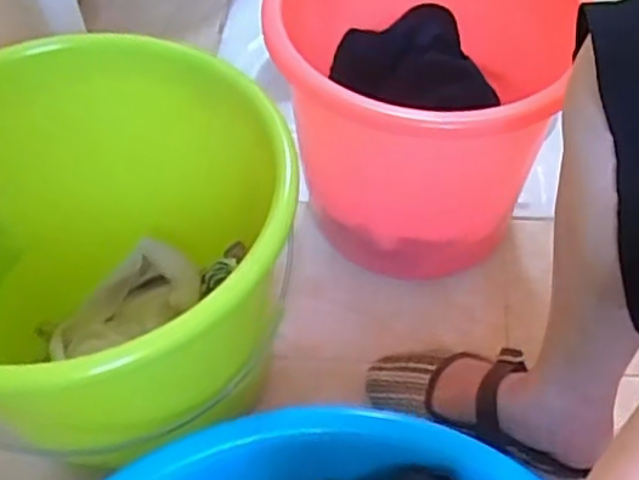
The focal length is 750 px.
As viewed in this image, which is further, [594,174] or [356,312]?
[356,312]

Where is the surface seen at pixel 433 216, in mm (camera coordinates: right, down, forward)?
(111, -22, 723)

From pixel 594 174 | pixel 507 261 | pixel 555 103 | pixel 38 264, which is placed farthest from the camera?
pixel 507 261

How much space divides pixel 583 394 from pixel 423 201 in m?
0.222

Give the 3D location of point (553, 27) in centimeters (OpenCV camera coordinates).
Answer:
(25.4, -23.2, 78.0)

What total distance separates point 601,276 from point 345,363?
1.167 ft

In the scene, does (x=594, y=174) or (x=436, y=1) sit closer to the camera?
(x=594, y=174)

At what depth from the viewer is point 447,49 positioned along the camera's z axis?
0.806 meters

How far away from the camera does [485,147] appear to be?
2.024 ft

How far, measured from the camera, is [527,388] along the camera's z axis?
65.6cm

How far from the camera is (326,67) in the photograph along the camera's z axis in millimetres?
866

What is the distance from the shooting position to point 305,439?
597 millimetres

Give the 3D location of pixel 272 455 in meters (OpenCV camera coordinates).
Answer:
(-0.033, 0.162, 0.600)

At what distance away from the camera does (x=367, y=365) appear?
798 mm

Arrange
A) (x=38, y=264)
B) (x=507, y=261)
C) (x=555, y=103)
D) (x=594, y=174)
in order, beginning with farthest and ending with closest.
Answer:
1. (x=507, y=261)
2. (x=38, y=264)
3. (x=555, y=103)
4. (x=594, y=174)

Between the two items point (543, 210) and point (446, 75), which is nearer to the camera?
point (446, 75)

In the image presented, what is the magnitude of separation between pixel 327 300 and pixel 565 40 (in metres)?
0.386

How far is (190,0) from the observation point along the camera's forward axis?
3.819 feet

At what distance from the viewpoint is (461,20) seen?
32.12 inches

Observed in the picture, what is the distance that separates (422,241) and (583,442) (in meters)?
0.247

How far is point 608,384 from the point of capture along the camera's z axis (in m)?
0.615

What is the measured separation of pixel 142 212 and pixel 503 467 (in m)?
0.403

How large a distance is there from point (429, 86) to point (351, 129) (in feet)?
0.711
